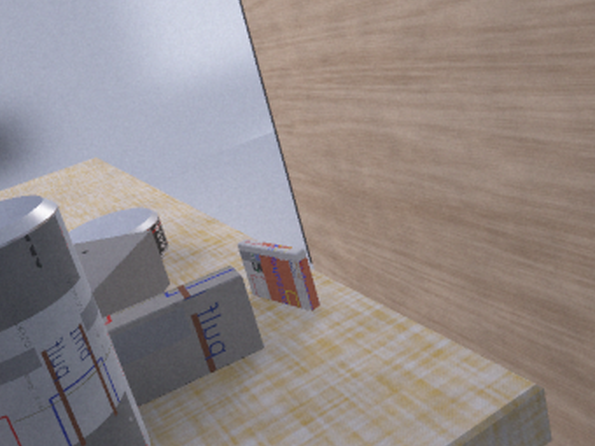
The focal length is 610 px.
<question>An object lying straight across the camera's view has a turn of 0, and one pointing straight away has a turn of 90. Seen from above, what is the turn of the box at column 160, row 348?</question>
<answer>25°</answer>
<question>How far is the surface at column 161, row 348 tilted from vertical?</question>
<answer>0°</answer>
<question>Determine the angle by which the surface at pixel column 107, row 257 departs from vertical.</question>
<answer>90°</answer>
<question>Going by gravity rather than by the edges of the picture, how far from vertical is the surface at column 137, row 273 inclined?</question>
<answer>0°</answer>
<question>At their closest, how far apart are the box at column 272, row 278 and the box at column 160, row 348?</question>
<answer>0.032 m</answer>
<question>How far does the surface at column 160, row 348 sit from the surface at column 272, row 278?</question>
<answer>0.086 m</answer>
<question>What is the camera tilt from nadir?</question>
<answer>70°</answer>
